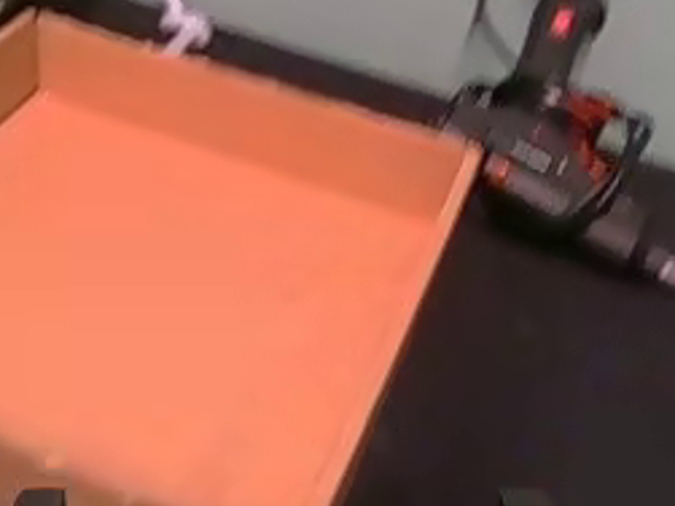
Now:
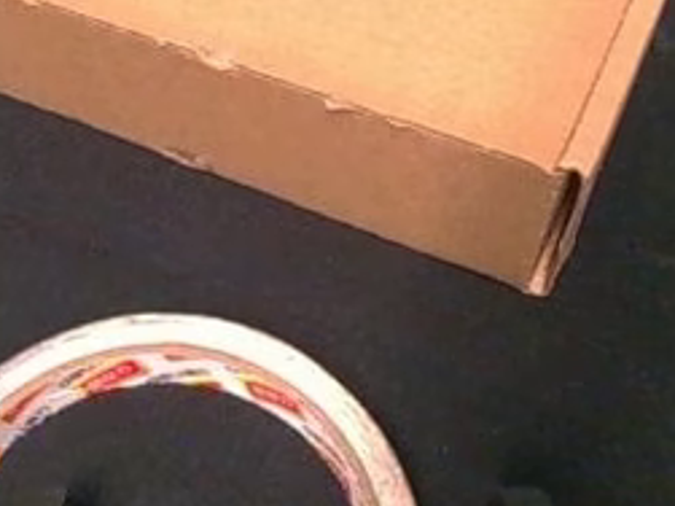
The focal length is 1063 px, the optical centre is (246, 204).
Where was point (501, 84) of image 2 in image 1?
[260, 474]
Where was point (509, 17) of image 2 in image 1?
[269, 420]
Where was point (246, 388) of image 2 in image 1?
out of view
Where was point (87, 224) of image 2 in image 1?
out of view
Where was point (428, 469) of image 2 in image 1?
out of view
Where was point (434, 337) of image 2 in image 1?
out of view
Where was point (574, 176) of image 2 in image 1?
out of view
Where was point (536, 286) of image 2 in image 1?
out of view
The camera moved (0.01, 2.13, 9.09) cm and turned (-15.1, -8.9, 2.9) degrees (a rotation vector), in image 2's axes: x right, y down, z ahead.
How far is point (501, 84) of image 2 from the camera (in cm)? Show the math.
Same point in image 1: (260, 474)
Lens distortion: small
Corrected for the turn = (260, 474) rotated by (15.1, 8.9, -2.9) degrees = (431, 184)
Shift in y = 184 - 84 = 100 px
Pixels from centre = 184 - 204 = -20 px
Depth = (focal length * move down - pixels from centre * move ahead) / shift = (1063 * 2.13 - (-20) * 9.09) / 100 = (2264.19 - (-181.8)) / 100 = 2445.99 / 100 = 24.5 cm
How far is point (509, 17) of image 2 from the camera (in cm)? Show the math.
Same point in image 1: (269, 420)
Lens distortion: small
Corrected for the turn = (269, 420) rotated by (15.1, 8.9, -2.9) degrees = (439, 132)
Shift in y = 132 - 17 = 115 px
Pixels from centre = 132 - 204 = -72 px
Depth = (focal length * move down - pixels from centre * move ahead) / shift = (1063 * 2.13 - (-72) * 9.09) / 115 = (2264.19 - (-654.48)) / 115 = 2918.67 / 115 = 25.4 cm
